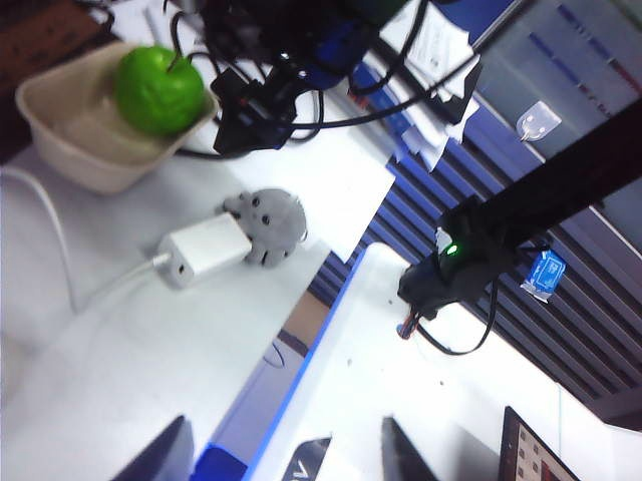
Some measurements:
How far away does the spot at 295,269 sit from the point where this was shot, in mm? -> 484 mm.
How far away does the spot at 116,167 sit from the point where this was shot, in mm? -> 346 mm.
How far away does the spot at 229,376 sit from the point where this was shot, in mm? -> 383 mm.
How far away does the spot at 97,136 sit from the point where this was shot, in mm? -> 422 mm.
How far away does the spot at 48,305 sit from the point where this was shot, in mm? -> 335 mm.
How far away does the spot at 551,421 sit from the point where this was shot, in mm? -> 582 mm.
